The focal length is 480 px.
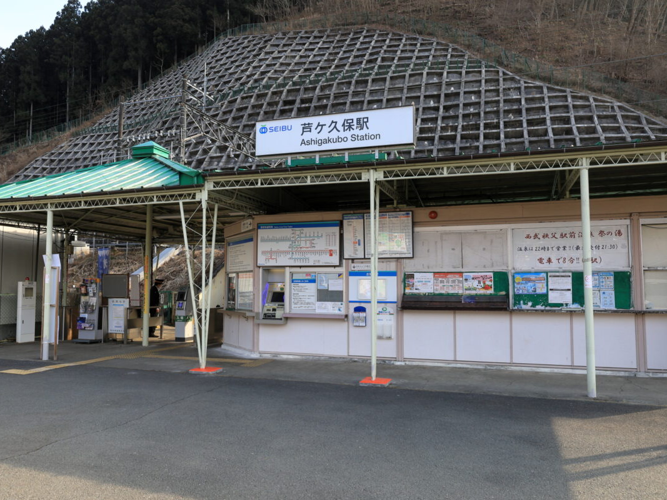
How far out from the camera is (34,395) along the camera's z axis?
23.0 ft

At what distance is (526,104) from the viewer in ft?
84.9

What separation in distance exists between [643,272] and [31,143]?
53226 millimetres

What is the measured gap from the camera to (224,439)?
506cm

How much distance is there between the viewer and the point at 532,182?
9.91m

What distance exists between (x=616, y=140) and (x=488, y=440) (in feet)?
68.4

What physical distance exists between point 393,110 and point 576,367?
5757 mm

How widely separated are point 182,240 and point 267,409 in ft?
42.1

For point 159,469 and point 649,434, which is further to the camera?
point 649,434

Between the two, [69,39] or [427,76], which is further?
[69,39]

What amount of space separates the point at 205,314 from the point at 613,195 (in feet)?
30.8

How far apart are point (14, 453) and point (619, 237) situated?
943cm

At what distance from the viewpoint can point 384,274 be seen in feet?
32.4

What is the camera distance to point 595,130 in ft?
73.3

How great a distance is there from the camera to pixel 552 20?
39.3 meters

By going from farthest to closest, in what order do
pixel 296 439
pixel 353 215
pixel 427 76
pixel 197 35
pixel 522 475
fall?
pixel 197 35, pixel 427 76, pixel 353 215, pixel 296 439, pixel 522 475

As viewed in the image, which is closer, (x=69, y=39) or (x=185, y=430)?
(x=185, y=430)

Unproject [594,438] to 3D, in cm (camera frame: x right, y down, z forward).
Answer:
(278, 201, 515)

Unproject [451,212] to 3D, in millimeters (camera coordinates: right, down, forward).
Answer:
(2322, -748, 9552)

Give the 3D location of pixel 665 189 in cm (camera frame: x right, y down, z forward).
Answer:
(690, -127, 1008)

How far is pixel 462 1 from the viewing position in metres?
44.9

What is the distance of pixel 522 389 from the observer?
24.7 feet

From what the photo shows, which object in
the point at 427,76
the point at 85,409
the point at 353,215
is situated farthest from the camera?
the point at 427,76
